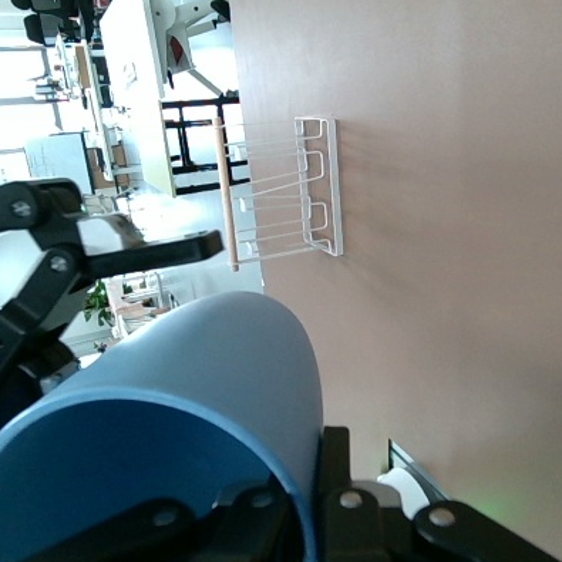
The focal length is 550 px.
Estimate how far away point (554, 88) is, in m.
0.488
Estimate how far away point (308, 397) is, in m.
0.155
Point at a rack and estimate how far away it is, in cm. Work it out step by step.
Location: (292, 199)
Opposite edges: (275, 125), (282, 254)
Size in the image = sqrt((282 - 275)^2 + (254 - 125)^2) = 129 px
True size: about 26.9 cm
Distance = focal length * true size / size in the image = 550 * 26.9 / 129 = 114.7 cm
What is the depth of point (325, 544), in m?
0.102
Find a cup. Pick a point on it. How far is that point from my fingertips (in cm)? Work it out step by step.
Where the fingertips would meet: pixel (321, 460), depth: about 16.4 cm
Cup: pixel (201, 406), depth: about 11.5 cm
Ahead = object depth - fingertip depth = 11.5 - 16.4 = -4.9 cm
Right of the fingertips: about -2.2 cm
Down from the fingertips: about -2.9 cm
Total distance = sqrt(ahead^2 + right^2 + down^2) = sqrt((-4.9)^2 + (-2.2)^2 + (-2.9)^2) = 6.1 cm
